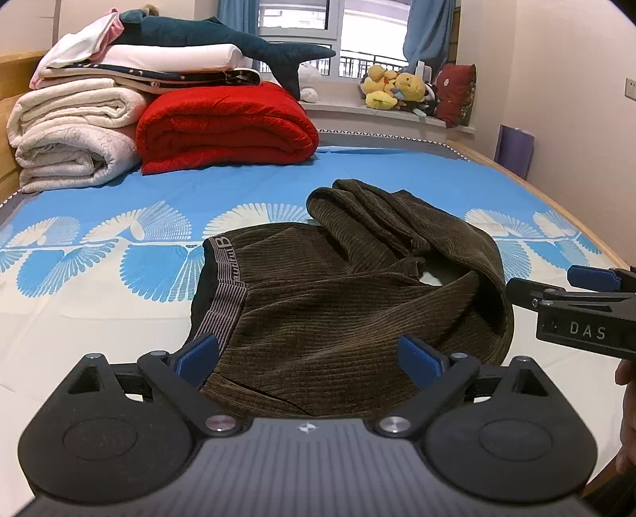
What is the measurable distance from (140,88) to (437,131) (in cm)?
145.2

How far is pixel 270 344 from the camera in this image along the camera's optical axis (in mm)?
332

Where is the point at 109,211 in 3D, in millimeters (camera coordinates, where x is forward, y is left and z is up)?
(628, 517, 135)

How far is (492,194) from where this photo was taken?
0.88 meters

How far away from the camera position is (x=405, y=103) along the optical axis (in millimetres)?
1413

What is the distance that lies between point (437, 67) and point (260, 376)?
2.20m

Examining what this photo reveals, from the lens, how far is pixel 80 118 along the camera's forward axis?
678 millimetres

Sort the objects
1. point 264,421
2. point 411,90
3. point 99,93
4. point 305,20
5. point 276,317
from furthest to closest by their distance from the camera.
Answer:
point 305,20, point 411,90, point 99,93, point 276,317, point 264,421

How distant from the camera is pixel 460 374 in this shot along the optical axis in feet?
0.26

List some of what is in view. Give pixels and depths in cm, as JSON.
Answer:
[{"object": "red blanket", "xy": [227, 127], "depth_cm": 80.0}]

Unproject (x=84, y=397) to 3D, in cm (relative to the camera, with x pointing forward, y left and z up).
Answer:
(5.6, 6.1, -3.6)

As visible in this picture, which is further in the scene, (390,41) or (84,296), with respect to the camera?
(390,41)

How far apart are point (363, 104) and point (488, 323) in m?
1.40

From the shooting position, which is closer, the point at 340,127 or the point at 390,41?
the point at 340,127

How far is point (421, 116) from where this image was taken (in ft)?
4.49

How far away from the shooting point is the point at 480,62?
3.900 ft

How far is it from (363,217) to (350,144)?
31.80 inches

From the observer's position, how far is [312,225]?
1.893 feet
